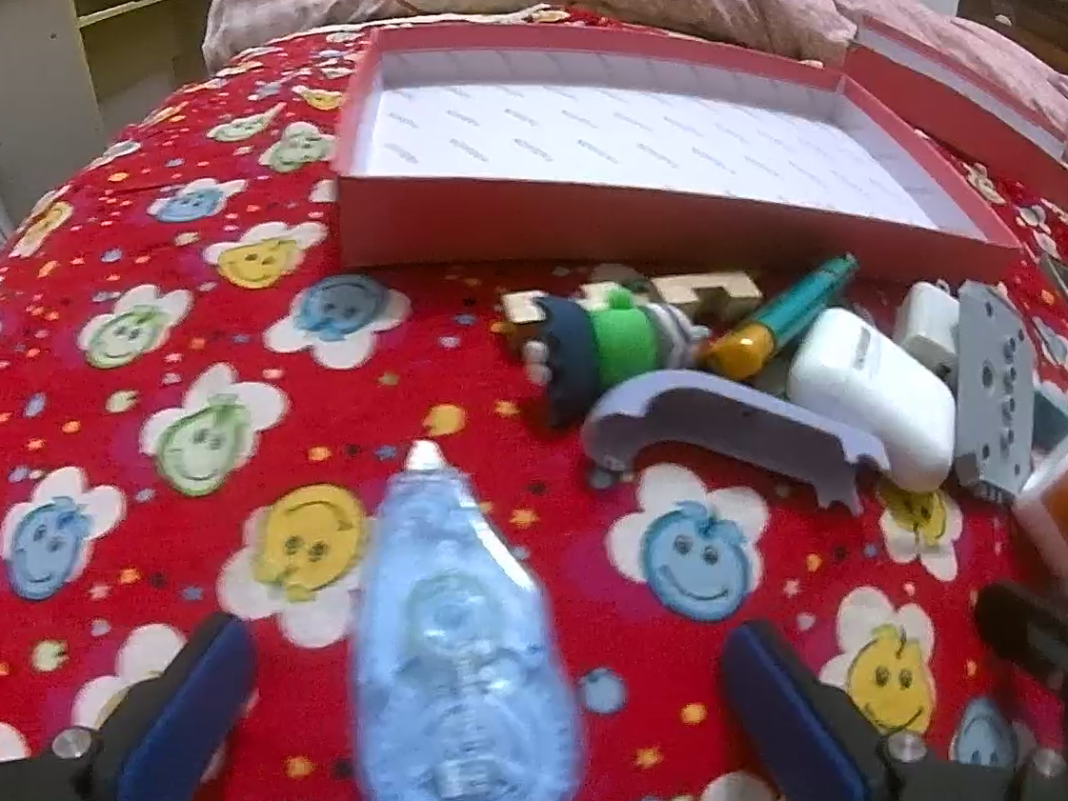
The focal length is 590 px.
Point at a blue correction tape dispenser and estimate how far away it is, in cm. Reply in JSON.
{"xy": [469, 743], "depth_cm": 9.5}
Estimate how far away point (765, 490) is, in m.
0.134
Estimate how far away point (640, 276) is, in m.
0.176
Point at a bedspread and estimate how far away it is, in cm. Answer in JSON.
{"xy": [172, 411], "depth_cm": 14.5}
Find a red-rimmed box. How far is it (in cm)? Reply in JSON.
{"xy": [485, 141], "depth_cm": 22.2}
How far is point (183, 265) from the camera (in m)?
0.179
